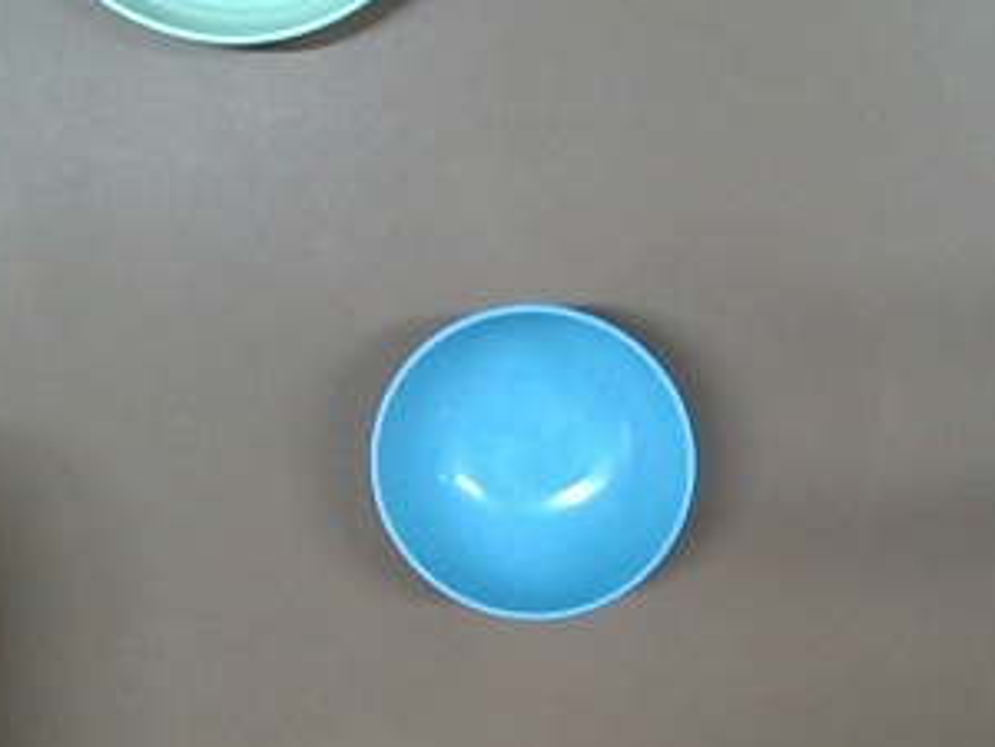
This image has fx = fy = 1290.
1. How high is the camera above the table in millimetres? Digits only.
581
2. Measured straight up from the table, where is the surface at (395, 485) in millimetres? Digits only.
36
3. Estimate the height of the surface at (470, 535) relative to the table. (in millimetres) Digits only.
18
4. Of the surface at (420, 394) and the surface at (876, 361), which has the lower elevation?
surface at (876, 361)
